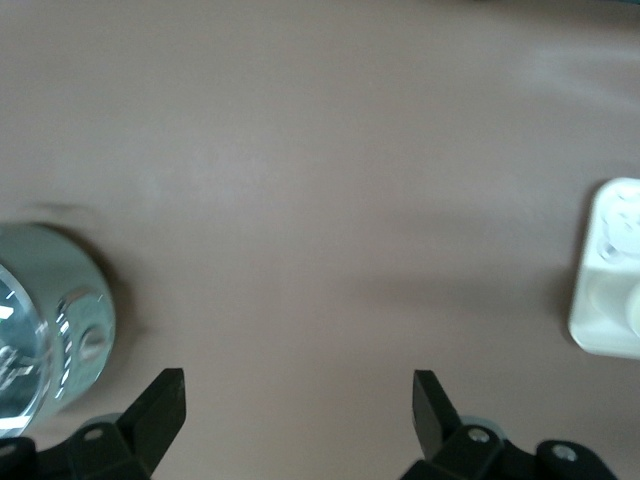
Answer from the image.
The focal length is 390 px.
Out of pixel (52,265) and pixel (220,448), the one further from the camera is pixel (220,448).
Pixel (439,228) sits 49.5 centimeters from the camera.
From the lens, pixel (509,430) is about 52.2 centimeters away.
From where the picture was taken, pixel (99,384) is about 52.9 centimeters away.
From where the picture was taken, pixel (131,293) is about 51.4 centimeters away.
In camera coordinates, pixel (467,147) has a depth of 48.3 centimeters.
